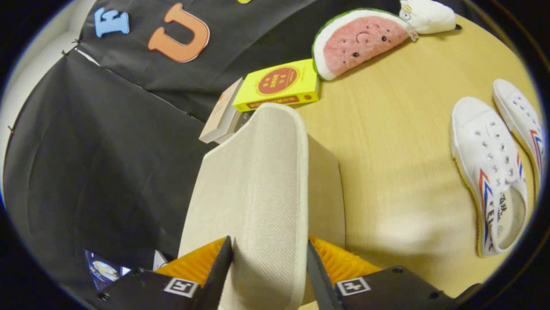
Measured from the camera, the yellow box at (278, 84) sits behind the watermelon plush at (359, 42) by 7.0 inches.
Along the camera's viewing axis, the spot at (145, 138) is 33.3 inches out.
Measured from the camera, the closer of the wooden table at (393, 135) and the spot at (420, 160) is the spot at (420, 160).
A straight line from the wooden table at (393, 135) to the spot at (145, 138) would be 42.8 inches long.
The front-to-back separation from the spot at (384, 245) back to the spot at (191, 155) is 32.1 inches.
